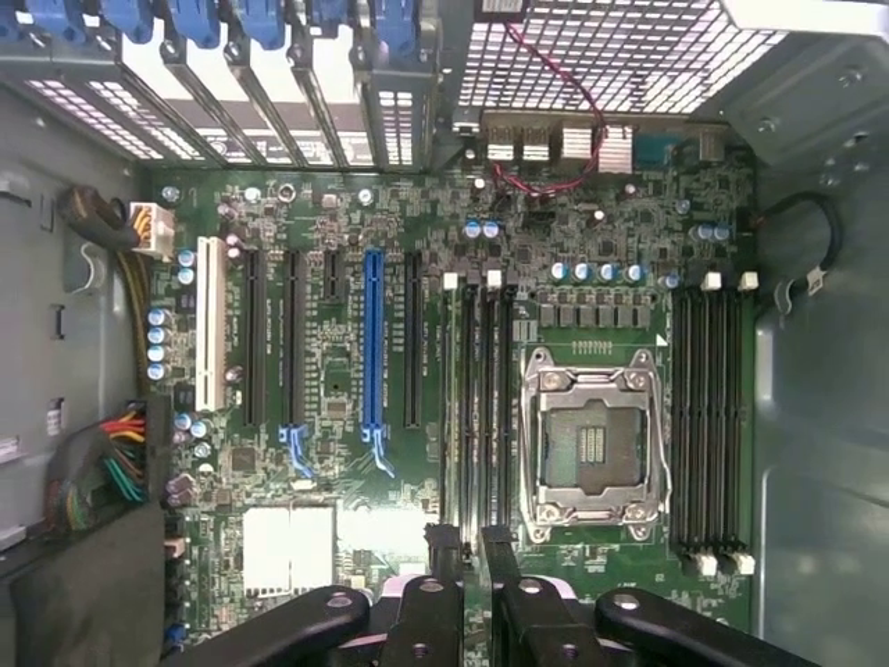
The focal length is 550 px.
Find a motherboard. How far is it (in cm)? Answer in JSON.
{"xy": [391, 355], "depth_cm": 28.8}
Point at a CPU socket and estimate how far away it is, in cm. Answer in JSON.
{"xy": [593, 468], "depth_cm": 29.1}
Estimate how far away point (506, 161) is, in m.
0.28
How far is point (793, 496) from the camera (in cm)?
27.1
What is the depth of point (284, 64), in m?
0.18
